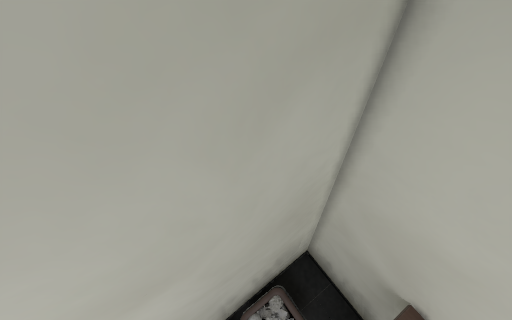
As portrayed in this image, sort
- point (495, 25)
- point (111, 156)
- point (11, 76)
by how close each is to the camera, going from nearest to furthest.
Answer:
point (11, 76) → point (111, 156) → point (495, 25)

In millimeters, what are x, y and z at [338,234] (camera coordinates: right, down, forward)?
(341, 308, 979)

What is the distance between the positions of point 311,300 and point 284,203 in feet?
5.788

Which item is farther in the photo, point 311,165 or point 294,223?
point 294,223

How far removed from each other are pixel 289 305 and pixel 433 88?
160.3cm

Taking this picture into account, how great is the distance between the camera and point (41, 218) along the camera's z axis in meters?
0.163

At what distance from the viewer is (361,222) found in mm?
711

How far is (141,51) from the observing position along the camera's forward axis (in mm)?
127

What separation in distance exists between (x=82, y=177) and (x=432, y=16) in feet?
1.151

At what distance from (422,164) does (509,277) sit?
0.217m

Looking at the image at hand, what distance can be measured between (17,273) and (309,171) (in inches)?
16.26

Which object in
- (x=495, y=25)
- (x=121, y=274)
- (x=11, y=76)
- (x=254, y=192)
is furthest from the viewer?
(x=254, y=192)

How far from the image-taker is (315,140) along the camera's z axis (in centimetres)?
37.3

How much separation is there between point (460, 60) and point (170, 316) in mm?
759

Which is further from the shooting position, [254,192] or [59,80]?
[254,192]

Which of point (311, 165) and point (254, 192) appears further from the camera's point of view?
point (311, 165)

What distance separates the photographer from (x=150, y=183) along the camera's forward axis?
20.6 centimetres

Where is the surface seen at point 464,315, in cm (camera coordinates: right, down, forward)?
(47.8, 35.7, 54.3)

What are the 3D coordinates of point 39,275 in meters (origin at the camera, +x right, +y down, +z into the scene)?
(-0.184, 0.098, 0.201)

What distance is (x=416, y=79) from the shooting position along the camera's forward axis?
0.300 m

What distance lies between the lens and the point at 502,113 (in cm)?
24.5

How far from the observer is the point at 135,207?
0.709 ft

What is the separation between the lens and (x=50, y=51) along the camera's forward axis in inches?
4.12
